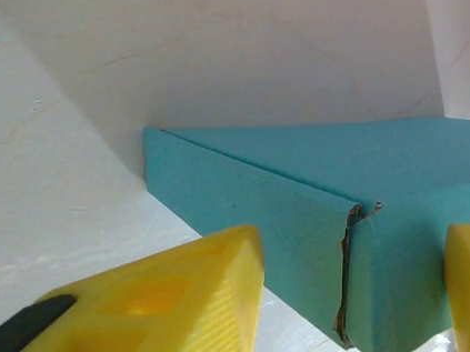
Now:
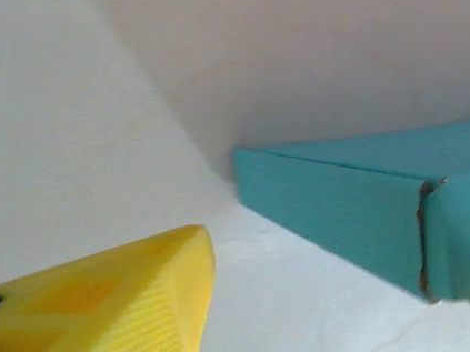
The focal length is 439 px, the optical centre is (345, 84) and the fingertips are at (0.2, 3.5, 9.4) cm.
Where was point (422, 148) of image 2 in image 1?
[358, 157]
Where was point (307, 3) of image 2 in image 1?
out of view
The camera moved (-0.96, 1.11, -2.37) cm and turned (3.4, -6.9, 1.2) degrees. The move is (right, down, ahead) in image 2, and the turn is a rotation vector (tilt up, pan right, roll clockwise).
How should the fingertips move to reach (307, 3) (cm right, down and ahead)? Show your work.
In image 1: out of view, so can't triangulate
Estimated depth ≈ 22.3 cm
Right of the camera = (x − centre x) × depth ÷ focal length = (307 − 345) × 22.3 ÷ 439 = -1.9 cm
Down from the camera = (y − centre y) × depth ÷ focal length = (3 − 84) × 22.3 ÷ 439 = -4.1 cm
From the fingertips = (right, down, depth) − fingertips = (-1.9, -4.1, 22.3) − (0.2, 3.5, 9.4) = (-2.1, -7.6, 12.9) cm
Between the fingers? no
